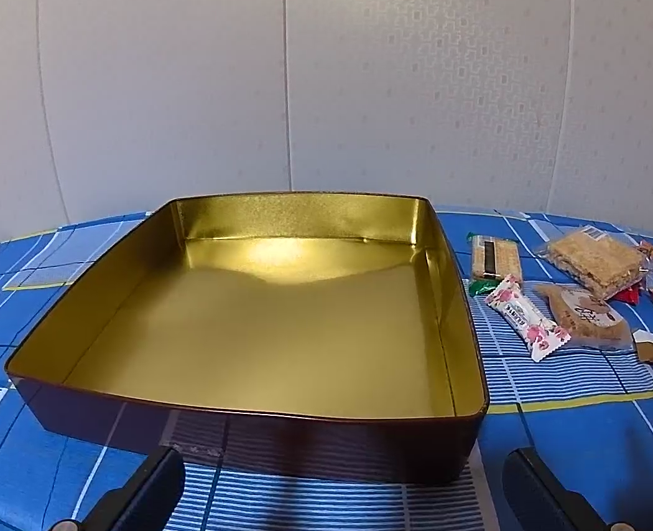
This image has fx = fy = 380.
Depth reading at the spot at (103, 293)? A rough figure will do. Answer in a sentence.
=> The camera is separated from the spot at (103, 293) by 28 cm.
If I'm looking through this camera, how far away is the spot at (468, 147)? A rough figure will do. Answer in a sentence.
=> Along the camera's viewing axis, the spot at (468, 147) is 49 cm out.
Estimate the distance between the camera and the spot at (200, 233). A rough figure will do. Answer in a sentence.
=> The image puts the spot at (200, 233) at a depth of 41 cm.
What's the z-distance of the spot at (420, 21) from the camera? A rough figure will do. Answer in a sentence.
=> The distance between the lens and the spot at (420, 21) is 42 cm.
Depth reading at the spot at (478, 39)? A rough figure will do. Answer in a sentence.
=> The distance from the camera to the spot at (478, 39) is 42 cm.
